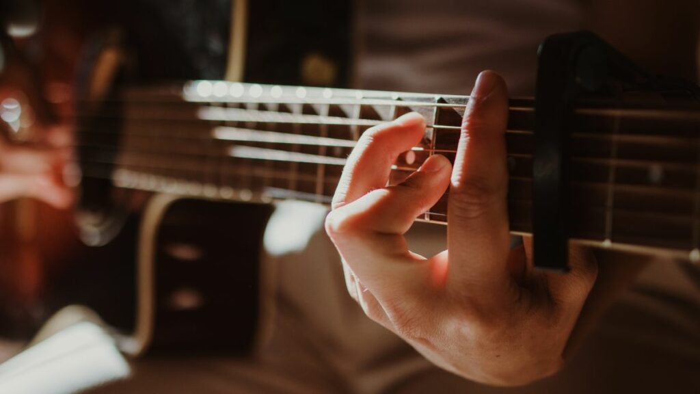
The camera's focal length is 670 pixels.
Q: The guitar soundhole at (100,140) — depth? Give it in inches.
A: 12 in
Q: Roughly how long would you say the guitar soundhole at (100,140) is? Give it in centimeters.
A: 10 cm
